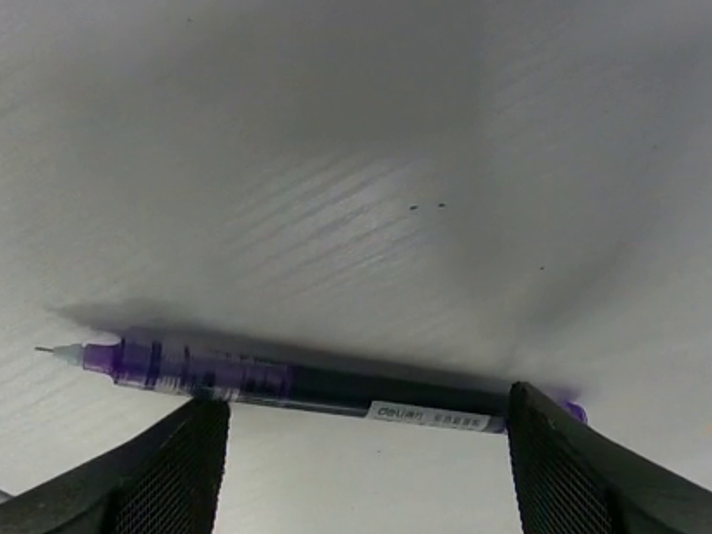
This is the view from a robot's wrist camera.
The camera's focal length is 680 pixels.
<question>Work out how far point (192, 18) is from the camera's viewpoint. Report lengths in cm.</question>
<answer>9 centimetres.</answer>
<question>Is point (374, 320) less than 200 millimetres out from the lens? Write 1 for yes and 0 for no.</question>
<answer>1</answer>
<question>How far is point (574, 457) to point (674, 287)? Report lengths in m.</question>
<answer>0.06 metres.</answer>
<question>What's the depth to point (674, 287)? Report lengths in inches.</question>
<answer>6 inches.</answer>
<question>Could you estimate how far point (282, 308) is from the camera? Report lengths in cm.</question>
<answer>13 centimetres.</answer>
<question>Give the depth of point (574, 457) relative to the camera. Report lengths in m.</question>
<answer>0.11 metres.</answer>
